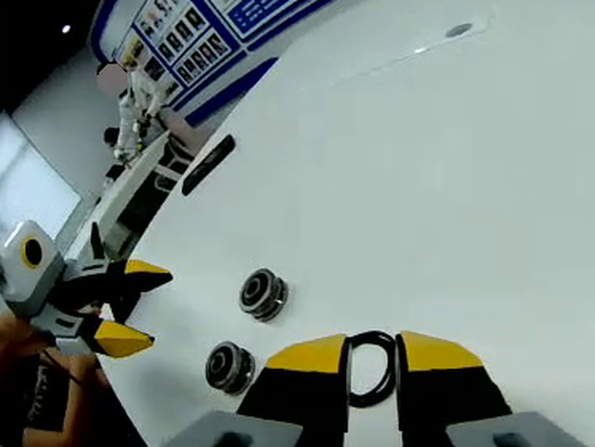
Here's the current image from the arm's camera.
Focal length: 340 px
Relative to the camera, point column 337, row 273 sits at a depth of 25.1 cm.
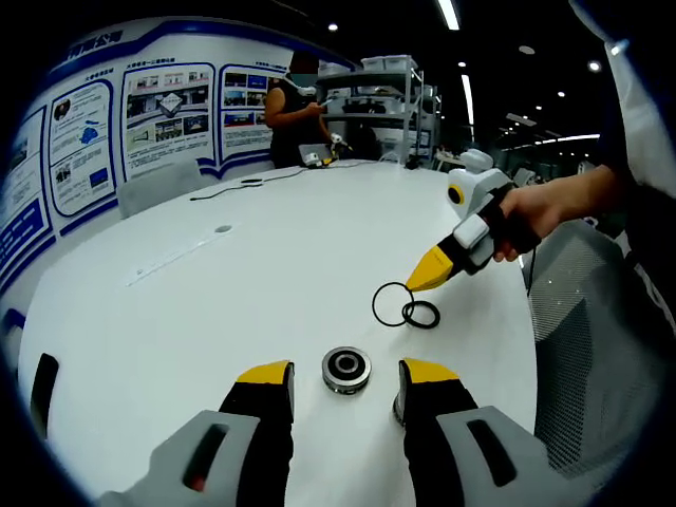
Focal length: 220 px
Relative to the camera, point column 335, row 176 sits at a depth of 97.0 cm.
